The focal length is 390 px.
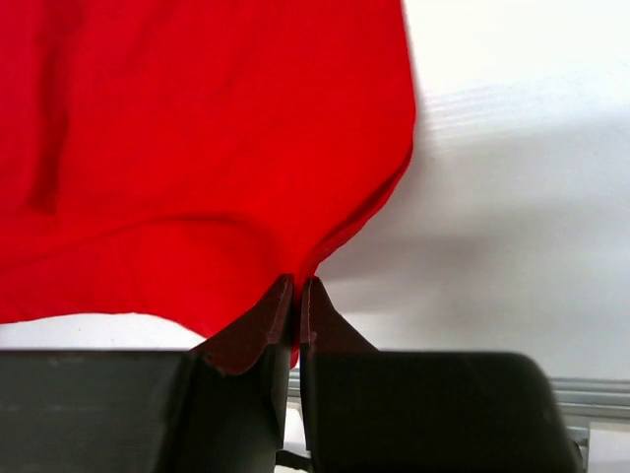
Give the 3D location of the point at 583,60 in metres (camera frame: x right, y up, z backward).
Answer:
(0.116, 0.079, -0.166)

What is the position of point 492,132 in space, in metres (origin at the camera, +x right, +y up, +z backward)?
(0.087, 0.054, -0.189)

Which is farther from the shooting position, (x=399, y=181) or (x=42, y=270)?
(x=42, y=270)

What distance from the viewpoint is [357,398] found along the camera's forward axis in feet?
0.107

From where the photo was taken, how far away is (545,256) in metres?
0.209

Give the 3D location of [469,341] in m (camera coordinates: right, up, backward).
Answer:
(0.100, -0.064, -0.249)

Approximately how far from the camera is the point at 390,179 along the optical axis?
21.0 cm

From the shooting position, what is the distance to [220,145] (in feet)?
0.743

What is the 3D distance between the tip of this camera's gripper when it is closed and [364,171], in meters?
0.086

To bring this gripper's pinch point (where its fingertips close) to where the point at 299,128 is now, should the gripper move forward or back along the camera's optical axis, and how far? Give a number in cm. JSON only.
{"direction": "forward", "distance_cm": 5.8}

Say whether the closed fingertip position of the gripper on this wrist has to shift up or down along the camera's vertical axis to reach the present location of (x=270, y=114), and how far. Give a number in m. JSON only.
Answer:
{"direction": "up", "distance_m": 0.086}

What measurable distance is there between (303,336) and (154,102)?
0.202 m

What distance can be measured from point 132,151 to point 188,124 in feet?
0.162

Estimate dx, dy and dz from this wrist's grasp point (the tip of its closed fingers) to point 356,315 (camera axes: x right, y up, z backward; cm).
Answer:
(3.5, -3.4, -11.6)

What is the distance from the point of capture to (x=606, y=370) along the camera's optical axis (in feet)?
0.752

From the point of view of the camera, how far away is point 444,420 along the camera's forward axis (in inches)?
1.25

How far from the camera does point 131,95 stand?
236 mm

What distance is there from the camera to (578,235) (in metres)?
0.199

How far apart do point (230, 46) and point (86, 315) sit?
0.944 feet

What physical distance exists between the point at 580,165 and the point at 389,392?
200 mm

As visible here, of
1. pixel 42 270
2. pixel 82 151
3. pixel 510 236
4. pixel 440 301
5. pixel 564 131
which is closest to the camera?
pixel 564 131

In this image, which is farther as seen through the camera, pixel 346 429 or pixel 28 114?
pixel 28 114

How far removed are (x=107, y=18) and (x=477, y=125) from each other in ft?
0.701

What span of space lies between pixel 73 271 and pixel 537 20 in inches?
13.57

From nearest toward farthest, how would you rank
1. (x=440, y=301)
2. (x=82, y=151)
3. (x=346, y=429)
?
(x=346, y=429) < (x=440, y=301) < (x=82, y=151)

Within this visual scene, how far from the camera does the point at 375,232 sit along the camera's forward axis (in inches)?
9.14

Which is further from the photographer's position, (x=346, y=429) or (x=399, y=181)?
(x=399, y=181)
